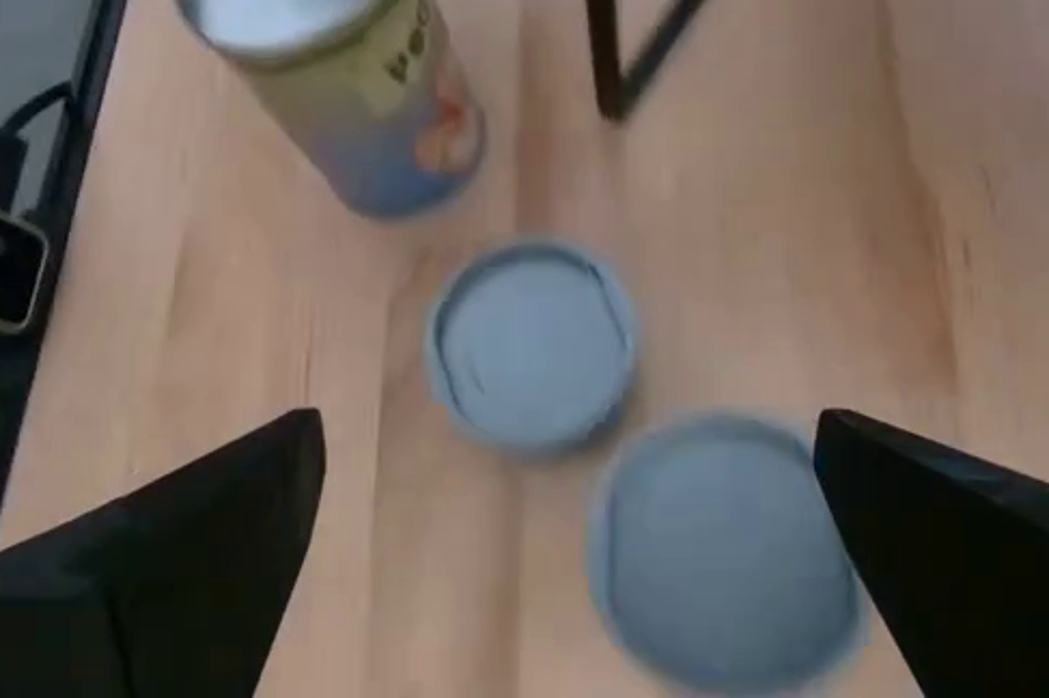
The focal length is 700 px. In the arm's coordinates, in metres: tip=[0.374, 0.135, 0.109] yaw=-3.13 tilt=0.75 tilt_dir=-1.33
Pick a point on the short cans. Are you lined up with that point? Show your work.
Short cans: pixel (530, 343)
Where the gripper would land if lowered vertically: (611, 485)
Error right in the picture: about -0.024 m
Error up in the picture: about 0.046 m
Picture right, in the arm's axes = (cos(yaw), sin(yaw)) = (cos(-3.13), sin(-3.13)) = (-1.000, -0.012)
Picture up, in the arm's axes = (-sin(yaw), cos(yaw)) = (0.012, -1.000)
Move = error right * picture right + error up * picture up = -0.024 * (-1.000, -0.012) + 0.046 * (0.012, -1.000) = (0.025, -0.046) m
Goal = tip + move = (0.374, 0.135) + (0.025, -0.046) = (0.399, 0.089) m
Distance to move = sqrt(0.025^2 + (-0.046)^2) = 0.052 m
Lined up (within 0.02 m)? 0.052 >= 0.02, so no
